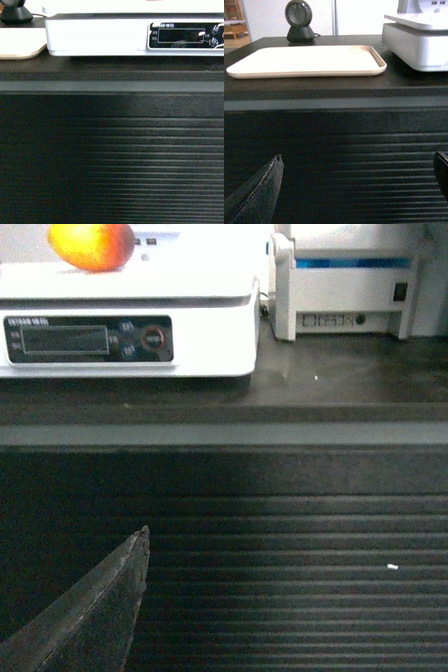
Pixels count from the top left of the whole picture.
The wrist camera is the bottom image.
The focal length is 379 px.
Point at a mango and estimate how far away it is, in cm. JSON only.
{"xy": [92, 245], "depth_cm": 34.8}
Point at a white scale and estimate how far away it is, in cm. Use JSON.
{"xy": [106, 327], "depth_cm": 28.8}
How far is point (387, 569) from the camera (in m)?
0.38
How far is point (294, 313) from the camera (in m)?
0.46
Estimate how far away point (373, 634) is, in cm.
42.6
